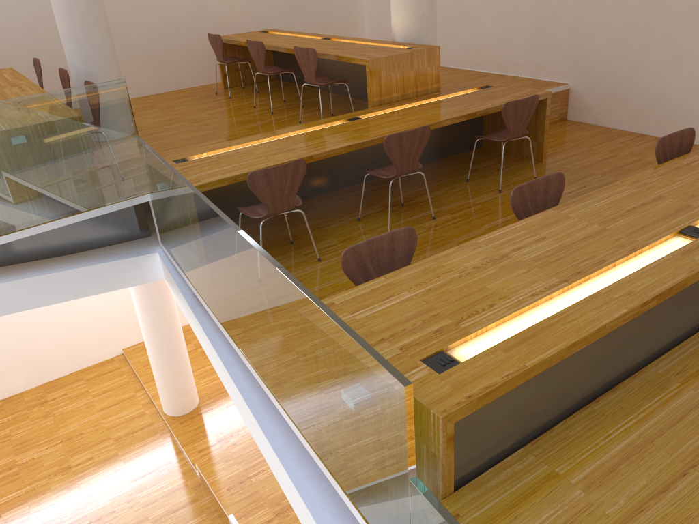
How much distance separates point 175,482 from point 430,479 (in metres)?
5.20

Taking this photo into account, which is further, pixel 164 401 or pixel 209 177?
pixel 164 401

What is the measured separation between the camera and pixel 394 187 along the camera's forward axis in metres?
5.00

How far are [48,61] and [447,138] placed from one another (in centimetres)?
459

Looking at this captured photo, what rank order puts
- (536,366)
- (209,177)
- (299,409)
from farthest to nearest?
(209,177) → (299,409) → (536,366)

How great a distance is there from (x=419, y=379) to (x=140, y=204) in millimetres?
3249

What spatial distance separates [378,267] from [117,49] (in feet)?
19.6

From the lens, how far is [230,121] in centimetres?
595

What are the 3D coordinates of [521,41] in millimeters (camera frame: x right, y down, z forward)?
(1887, -2420, 6654)

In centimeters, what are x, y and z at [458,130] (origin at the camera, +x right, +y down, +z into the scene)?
(100, -121, 559)

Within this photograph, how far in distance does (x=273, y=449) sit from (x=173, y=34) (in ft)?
20.2

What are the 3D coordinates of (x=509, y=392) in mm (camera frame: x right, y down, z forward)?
(482, 394, 1823)

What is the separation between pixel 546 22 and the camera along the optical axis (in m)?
6.31

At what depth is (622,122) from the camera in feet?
19.5

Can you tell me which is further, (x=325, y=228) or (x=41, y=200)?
(x=325, y=228)

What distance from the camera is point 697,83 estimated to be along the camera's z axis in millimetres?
5248

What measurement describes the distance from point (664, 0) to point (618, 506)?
16.5 feet

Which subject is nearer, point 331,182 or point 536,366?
point 536,366

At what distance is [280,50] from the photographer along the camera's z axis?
6007 millimetres

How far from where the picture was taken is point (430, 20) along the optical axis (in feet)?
18.3

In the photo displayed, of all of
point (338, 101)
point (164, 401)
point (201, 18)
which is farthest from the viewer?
point (201, 18)

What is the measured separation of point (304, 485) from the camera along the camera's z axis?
8.68 ft

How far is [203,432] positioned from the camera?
269 inches
